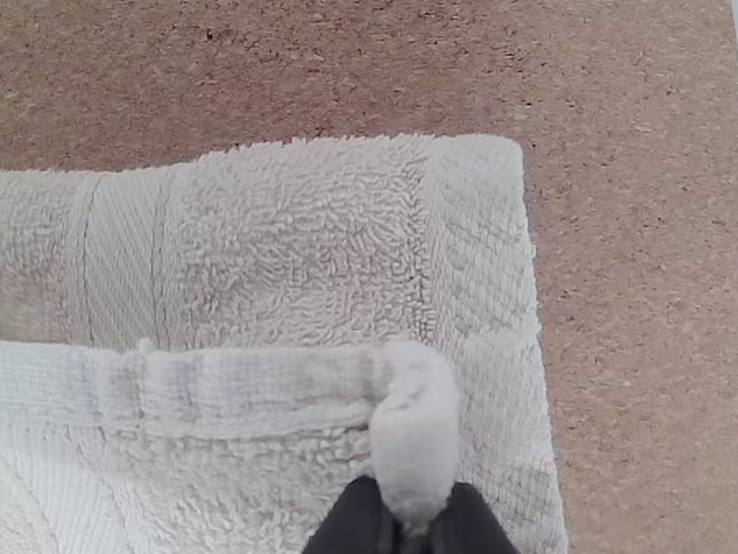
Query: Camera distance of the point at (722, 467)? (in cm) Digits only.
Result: 20.1
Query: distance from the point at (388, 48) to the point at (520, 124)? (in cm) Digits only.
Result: 3.5
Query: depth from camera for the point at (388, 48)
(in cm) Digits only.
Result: 20.6
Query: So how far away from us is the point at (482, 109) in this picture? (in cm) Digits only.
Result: 20.6
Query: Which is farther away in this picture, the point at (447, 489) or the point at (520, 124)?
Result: point at (520, 124)
